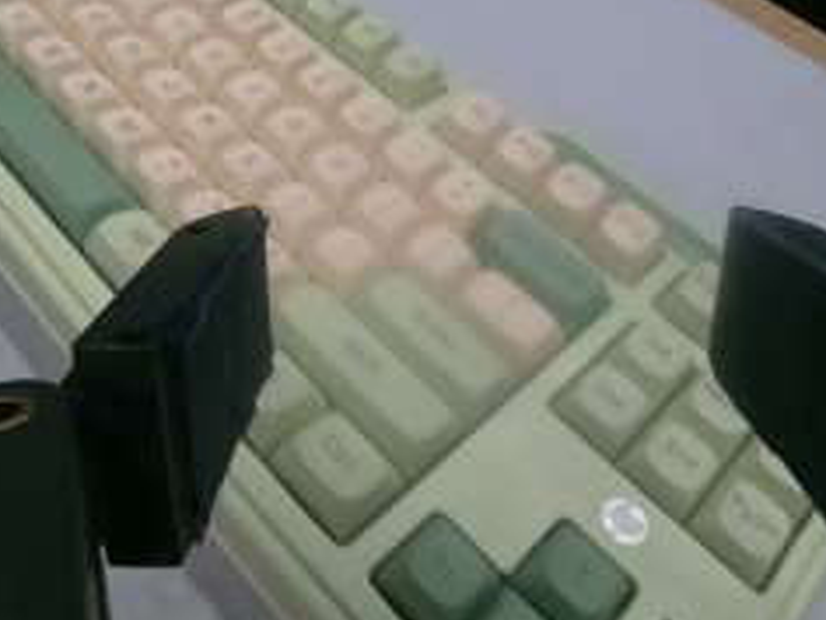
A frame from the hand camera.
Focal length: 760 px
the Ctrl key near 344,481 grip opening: 2.1 cm.
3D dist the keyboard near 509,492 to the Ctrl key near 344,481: 3.6 cm.
